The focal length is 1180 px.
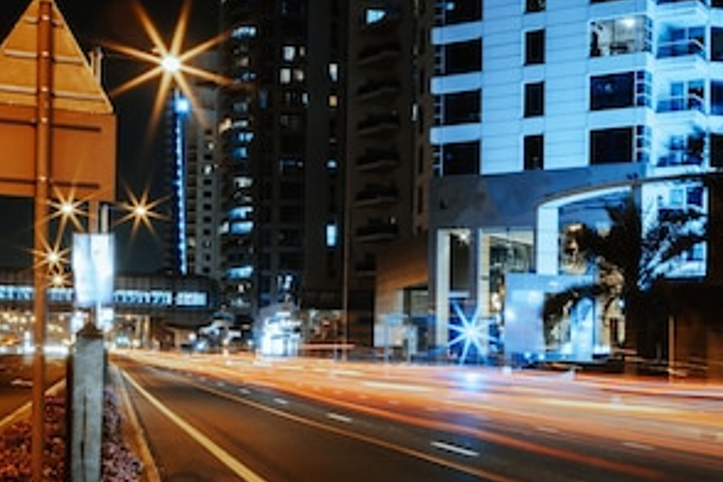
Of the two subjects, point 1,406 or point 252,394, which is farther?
point 252,394

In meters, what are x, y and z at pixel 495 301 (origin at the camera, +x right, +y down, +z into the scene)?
(7.92, 3.55, 69.14)

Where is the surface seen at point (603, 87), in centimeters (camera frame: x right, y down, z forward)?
(1326, -841, 6428)

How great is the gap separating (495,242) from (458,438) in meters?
49.1

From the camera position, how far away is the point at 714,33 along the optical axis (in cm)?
6451

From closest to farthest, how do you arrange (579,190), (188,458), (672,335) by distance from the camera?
1. (188,458)
2. (672,335)
3. (579,190)

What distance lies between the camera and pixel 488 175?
6785 cm

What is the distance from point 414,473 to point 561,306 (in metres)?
28.8

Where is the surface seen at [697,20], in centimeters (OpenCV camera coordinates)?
(1813, -1190, 6322)

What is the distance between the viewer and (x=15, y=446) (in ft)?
32.8

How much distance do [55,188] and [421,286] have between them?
71339 mm

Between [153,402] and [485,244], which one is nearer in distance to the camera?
[153,402]

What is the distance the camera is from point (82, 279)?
48.3 feet

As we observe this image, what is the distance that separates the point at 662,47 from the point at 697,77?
8.32ft

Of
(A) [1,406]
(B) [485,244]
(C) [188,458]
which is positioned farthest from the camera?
(B) [485,244]

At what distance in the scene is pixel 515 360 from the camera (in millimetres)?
57101

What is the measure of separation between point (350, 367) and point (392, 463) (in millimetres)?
45068

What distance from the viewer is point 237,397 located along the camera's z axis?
3871 cm

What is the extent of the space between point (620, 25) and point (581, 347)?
58.6 feet

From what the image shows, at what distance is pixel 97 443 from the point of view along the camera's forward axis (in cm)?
329

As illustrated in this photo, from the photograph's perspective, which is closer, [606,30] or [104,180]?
[104,180]

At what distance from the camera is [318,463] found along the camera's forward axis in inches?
699

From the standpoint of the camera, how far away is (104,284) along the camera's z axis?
17147mm
